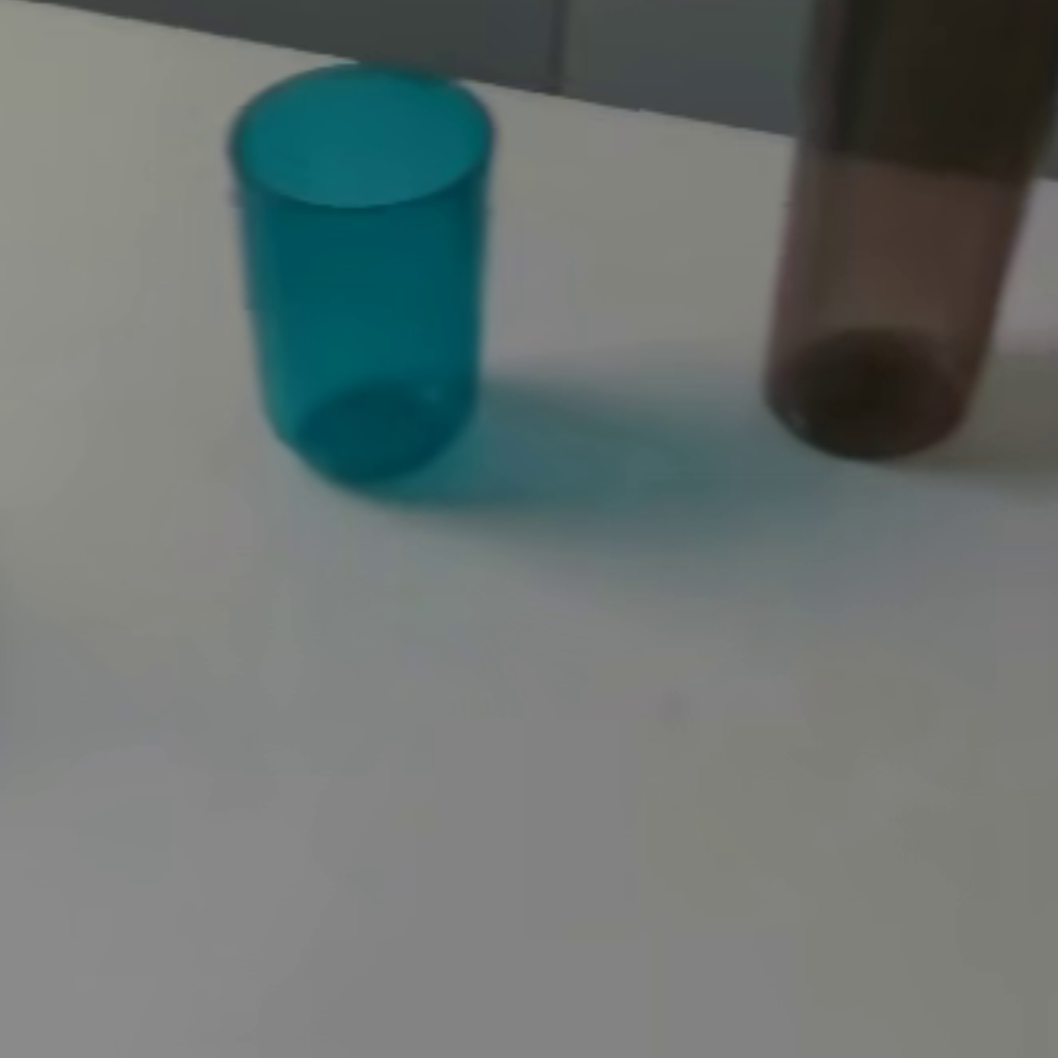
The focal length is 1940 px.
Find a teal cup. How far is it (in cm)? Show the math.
Location: (359, 266)
Edges: (340, 482), (365, 64)
Size in the image = √((365 − 340)² + (482 − 64)²) = 419 px
Physical size ≈ 9.2 cm
Distance = focal length × physical size ÷ size in the image = 1940 × 9.2 ÷ 419 = 42.6 cm
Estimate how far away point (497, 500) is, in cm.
44.3
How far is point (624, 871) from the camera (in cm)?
37.5
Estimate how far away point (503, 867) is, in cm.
37.5
